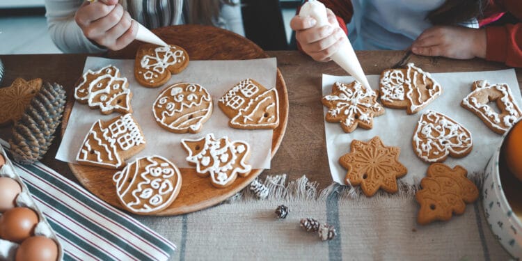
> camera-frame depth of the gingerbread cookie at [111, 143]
The gingerbread cookie at [111, 143] sits about 31.0 inches away.
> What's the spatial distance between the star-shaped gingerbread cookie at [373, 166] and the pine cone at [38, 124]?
I'd say 17.5 inches.
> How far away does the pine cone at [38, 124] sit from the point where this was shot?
30.9 inches or so.
